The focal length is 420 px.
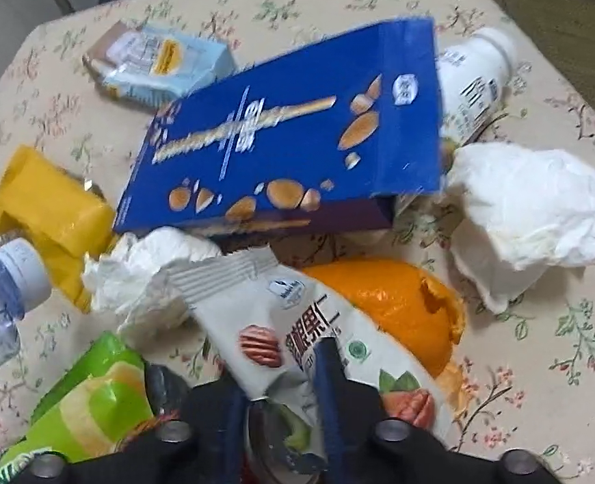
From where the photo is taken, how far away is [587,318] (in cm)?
18.6

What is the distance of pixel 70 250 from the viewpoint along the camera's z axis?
8.59 inches

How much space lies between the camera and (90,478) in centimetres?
6.6

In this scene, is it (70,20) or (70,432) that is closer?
(70,432)

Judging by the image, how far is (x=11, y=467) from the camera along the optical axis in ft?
0.39

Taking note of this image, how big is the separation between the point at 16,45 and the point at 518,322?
70.7 centimetres

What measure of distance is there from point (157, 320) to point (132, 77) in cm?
18.8

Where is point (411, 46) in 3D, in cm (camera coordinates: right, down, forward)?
(4.7, -7.9, 15.4)

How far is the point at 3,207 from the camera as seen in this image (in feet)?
0.73

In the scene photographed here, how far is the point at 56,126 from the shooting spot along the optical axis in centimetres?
28.8

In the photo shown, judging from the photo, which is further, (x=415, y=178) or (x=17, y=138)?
(x=17, y=138)

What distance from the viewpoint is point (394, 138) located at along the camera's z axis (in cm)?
14.2

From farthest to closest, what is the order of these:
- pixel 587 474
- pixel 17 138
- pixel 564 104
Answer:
pixel 17 138 > pixel 564 104 > pixel 587 474

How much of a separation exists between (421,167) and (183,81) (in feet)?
0.61

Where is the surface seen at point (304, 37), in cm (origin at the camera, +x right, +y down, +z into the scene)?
(0.6, -15.2, 28.9)

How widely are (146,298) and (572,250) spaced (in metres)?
0.19

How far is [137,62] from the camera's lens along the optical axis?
27.9cm
